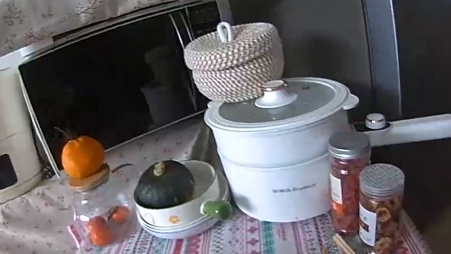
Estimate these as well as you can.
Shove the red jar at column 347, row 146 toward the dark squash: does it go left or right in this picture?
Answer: left
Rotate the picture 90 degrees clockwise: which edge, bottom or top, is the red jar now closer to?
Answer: bottom
